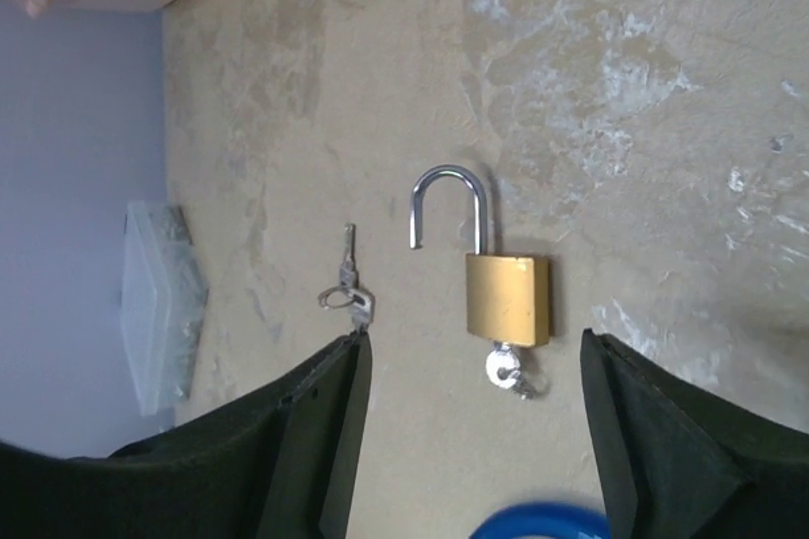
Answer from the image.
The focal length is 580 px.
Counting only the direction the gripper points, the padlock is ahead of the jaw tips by 44 mm.
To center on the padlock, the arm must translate right.
